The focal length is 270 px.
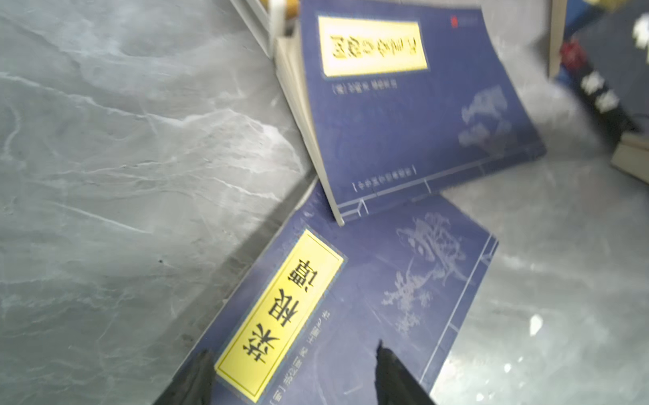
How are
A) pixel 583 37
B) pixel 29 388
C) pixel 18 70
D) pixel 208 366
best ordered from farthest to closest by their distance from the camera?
1. pixel 583 37
2. pixel 18 70
3. pixel 29 388
4. pixel 208 366

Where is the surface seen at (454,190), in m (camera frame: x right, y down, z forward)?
(0.097, -0.008, 0.217)

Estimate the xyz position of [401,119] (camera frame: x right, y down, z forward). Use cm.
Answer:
(5.2, -5.4, 19.6)

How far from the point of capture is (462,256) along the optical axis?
0.195 m

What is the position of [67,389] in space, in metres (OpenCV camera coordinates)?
(-0.147, 0.100, 0.135)

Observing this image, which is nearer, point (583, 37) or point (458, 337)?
point (458, 337)

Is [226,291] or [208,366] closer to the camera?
[208,366]

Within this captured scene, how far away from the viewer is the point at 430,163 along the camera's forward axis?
196mm

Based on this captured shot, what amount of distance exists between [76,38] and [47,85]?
0.042 metres

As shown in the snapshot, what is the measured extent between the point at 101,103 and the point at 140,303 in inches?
5.36

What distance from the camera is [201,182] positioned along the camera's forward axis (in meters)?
0.180

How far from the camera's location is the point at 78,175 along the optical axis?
0.539ft

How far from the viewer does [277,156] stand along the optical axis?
19.6cm

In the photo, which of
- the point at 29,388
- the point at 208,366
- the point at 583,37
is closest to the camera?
the point at 208,366

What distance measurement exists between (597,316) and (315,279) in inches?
8.22

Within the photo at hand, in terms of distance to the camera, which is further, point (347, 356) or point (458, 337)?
point (458, 337)

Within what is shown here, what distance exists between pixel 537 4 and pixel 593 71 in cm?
9.2

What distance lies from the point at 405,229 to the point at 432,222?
21mm

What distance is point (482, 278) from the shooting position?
0.637 feet

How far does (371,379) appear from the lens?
0.160m

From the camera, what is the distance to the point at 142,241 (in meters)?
0.162

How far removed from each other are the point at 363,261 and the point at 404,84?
0.401ft

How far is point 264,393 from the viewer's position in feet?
0.464
